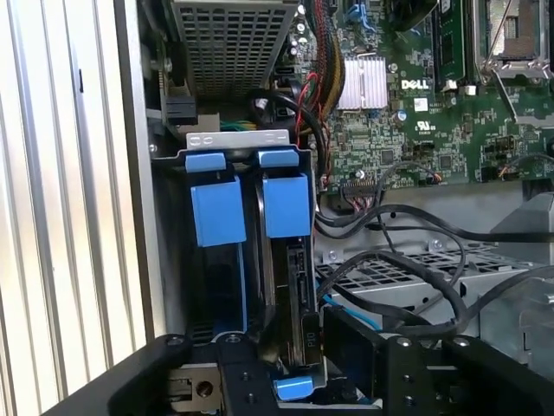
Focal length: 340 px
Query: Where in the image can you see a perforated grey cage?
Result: (229, 43)
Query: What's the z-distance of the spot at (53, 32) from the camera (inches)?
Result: Estimated at 10.8 inches.
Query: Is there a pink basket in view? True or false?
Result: false
